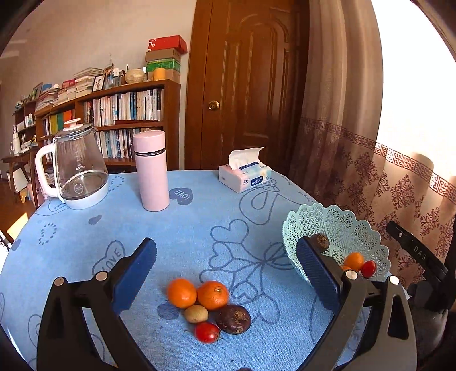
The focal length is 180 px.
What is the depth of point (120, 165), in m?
1.076
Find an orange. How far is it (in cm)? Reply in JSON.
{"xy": [181, 291], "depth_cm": 17.7}
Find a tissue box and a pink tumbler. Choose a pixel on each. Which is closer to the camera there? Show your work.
Tissue box: pixel (244, 178), depth ≈ 43.9 cm
Pink tumbler: pixel (148, 143), depth ≈ 28.8 cm
Comparison: 28.8 < 43.9
Answer: pink tumbler
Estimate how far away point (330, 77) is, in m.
0.660
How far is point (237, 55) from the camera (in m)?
0.956
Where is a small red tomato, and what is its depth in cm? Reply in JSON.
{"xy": [206, 332], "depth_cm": 14.1}
